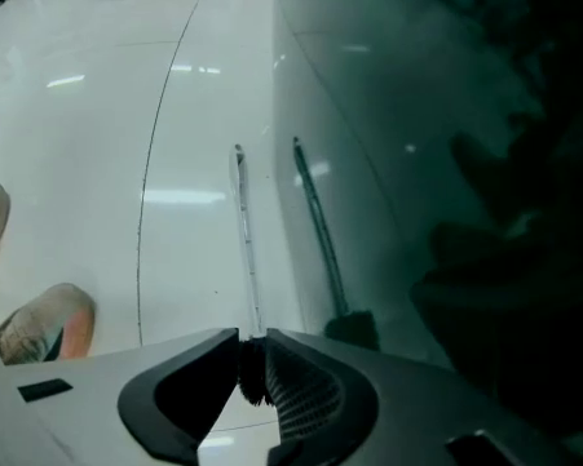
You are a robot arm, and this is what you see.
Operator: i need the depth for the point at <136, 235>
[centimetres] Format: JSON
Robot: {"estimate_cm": 22.5}
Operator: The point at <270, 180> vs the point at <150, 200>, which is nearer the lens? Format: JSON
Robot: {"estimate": "point at <150, 200>"}
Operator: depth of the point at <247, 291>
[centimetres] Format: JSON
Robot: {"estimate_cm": 26.2}
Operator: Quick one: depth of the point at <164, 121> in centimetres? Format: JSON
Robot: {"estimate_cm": 27.4}
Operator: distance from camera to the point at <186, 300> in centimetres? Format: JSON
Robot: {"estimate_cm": 23.2}
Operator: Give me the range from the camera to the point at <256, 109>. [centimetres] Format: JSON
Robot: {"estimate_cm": 33.9}
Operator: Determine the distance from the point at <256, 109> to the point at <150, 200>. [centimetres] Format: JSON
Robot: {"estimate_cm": 26.2}
